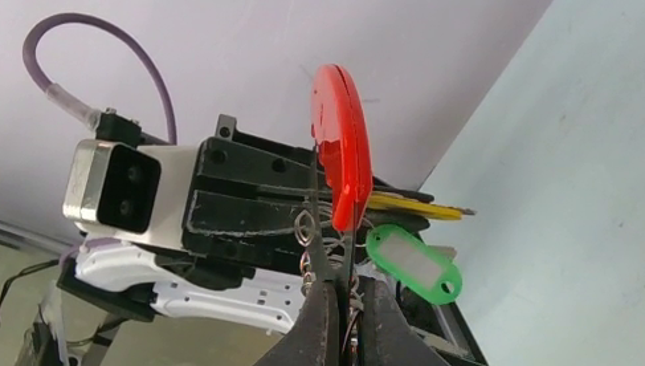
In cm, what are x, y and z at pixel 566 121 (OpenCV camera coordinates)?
(27.3, -6.9, 62.5)

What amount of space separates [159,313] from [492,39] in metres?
0.588

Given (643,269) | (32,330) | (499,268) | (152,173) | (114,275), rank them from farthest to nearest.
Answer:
(32,330) → (499,268) → (114,275) → (643,269) → (152,173)

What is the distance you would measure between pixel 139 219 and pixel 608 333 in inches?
15.39

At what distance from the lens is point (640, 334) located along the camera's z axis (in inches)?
17.24

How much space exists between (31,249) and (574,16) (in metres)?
0.831

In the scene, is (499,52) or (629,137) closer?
(629,137)

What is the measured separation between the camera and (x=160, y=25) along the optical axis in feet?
2.523

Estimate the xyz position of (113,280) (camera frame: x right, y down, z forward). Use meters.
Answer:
(-0.214, 0.101, 0.594)

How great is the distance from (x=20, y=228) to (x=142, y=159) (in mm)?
676

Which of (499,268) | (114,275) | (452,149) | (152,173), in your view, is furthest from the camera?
(452,149)

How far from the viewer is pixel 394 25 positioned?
80.5 centimetres

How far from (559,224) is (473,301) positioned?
0.448 feet

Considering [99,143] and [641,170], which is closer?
[99,143]

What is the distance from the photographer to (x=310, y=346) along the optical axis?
0.094 m

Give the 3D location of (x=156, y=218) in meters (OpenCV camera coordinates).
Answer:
(-0.091, 0.020, 0.321)

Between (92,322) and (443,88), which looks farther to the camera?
(92,322)

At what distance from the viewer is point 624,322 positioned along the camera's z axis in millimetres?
455

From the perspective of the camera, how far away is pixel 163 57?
2.586 ft

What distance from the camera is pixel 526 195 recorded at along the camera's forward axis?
2.082ft

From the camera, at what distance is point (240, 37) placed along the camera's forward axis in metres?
0.789

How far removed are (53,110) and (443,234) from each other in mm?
555

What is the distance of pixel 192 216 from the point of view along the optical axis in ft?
0.992
